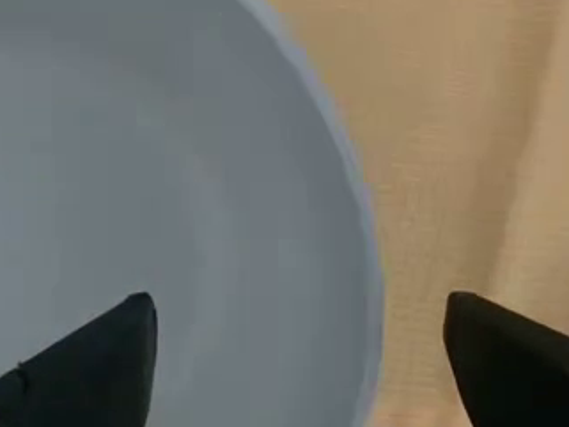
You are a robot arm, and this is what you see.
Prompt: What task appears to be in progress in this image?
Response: A gripper appears to be positioned over the rim of a dish, possibly to grasp it.

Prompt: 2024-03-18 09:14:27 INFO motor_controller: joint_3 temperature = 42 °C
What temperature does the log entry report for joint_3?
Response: 42 °C

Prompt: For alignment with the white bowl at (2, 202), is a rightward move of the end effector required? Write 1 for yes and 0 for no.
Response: 0

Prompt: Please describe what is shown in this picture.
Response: The picture shows a close view of part of a round grey dish on a light wooden surface, with two dark gripper fingers at the lower edge.

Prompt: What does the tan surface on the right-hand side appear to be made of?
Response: Light-coloured wood

